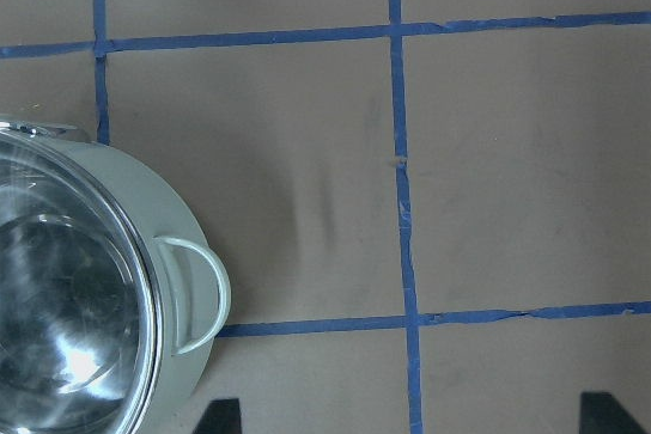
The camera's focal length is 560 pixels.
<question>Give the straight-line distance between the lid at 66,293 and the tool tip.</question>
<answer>0.343 m</answer>
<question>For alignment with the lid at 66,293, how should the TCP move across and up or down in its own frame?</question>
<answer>0.234 m left, 0.034 m down</answer>
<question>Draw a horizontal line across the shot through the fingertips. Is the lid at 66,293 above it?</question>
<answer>yes</answer>
